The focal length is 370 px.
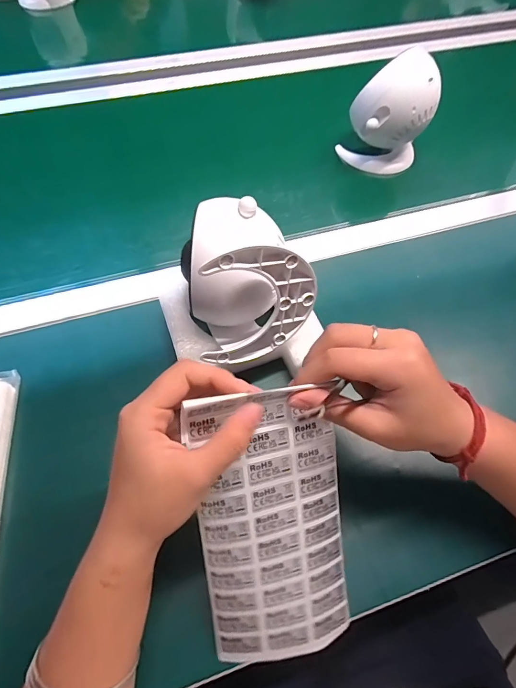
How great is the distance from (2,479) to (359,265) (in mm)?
639

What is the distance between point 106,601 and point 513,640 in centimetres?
51.5

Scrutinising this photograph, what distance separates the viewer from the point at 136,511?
0.704 feet

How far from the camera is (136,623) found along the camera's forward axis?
9.05 inches

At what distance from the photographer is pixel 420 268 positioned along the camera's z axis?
2.106ft

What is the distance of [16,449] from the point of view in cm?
34.4

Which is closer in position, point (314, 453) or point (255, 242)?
point (314, 453)

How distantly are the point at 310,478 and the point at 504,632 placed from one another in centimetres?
42.7

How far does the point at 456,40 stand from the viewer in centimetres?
103.4

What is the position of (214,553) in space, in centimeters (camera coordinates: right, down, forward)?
(-3.0, 14.2, 25.2)

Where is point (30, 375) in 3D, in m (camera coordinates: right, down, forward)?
(-0.234, 0.032, 0.381)

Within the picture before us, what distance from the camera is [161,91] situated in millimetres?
703

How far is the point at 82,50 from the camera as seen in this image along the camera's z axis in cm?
88.3

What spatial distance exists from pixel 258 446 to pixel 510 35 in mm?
1352

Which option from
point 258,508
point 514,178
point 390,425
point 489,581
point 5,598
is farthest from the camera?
point 514,178

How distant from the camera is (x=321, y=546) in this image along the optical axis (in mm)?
270

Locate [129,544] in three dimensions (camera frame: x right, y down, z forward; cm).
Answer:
(-7.5, 11.7, 21.5)

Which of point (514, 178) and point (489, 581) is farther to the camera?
point (514, 178)

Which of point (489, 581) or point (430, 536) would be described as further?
point (489, 581)

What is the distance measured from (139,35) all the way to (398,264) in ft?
4.571

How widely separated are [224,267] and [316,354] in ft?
0.312

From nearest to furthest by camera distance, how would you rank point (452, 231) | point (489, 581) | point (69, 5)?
point (489, 581) < point (452, 231) < point (69, 5)

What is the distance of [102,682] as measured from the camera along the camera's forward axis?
0.211 m
